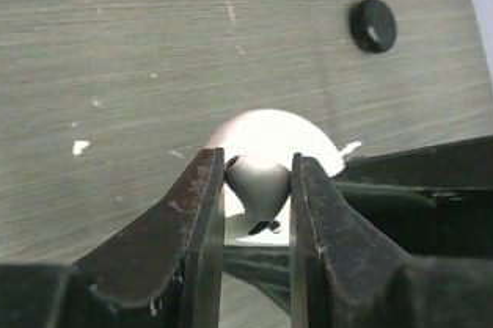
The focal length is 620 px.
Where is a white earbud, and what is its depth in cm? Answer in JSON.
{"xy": [261, 185], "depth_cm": 14.8}
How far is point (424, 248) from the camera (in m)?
0.235
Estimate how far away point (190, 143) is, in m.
0.390
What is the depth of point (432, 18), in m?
0.633
